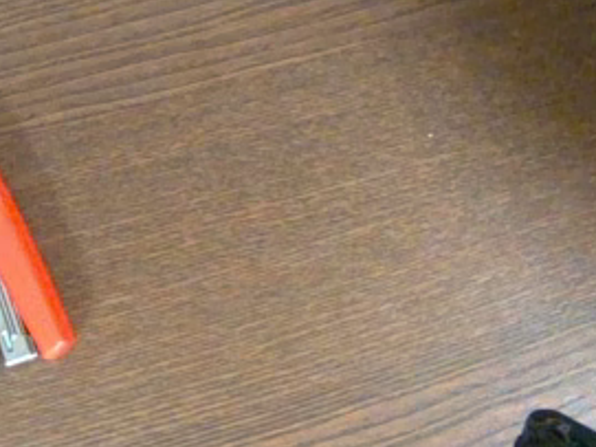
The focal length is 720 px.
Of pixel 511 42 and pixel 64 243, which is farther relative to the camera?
pixel 511 42

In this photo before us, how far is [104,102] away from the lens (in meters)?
0.28

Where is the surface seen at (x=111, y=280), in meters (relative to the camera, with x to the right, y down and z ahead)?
(-0.075, 0.023, 0.277)

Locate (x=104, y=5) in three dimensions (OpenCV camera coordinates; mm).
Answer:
(-81, -91, 287)

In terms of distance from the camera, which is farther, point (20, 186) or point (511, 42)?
point (511, 42)

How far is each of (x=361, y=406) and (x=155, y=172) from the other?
12.0cm

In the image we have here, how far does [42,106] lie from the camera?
28.1 cm

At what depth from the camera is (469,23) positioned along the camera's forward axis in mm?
298

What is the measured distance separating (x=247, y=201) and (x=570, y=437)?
203 millimetres

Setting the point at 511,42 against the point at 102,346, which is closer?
the point at 102,346

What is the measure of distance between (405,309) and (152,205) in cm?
10.5

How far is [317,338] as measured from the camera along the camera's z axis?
282 mm

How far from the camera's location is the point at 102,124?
0.926 feet

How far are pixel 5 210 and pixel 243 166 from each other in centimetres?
9.4

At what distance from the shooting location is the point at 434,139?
29.2 cm

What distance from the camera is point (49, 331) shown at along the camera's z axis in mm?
257

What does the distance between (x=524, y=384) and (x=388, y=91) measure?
0.400ft

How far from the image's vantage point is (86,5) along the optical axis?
11.26 inches

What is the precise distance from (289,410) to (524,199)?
0.397 ft

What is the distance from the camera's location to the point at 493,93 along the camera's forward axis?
0.970ft

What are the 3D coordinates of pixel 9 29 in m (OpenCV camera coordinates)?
(-0.121, -0.082, 0.282)
